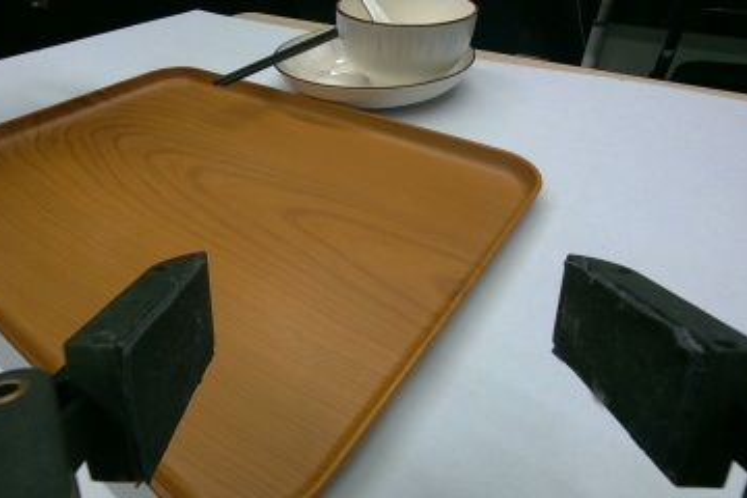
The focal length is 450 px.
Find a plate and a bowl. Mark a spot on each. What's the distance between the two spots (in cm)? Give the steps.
Plate: at (337, 86), depth: about 35.4 cm
Bowl: at (403, 50), depth: about 34.4 cm
Gap in the image plane: about 5.6 cm
Depth gap = 35.4 - 34.4 = 1.0 cm
Distance = sqrt(gap in the image plane^2 + depth gap^2) = sqrt(5.6^2 + 1.0^2) = 5.7 cm
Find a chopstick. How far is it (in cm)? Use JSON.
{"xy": [223, 79], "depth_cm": 41.5}
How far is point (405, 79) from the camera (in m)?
0.36
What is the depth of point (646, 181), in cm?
29.5
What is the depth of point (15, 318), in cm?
21.2
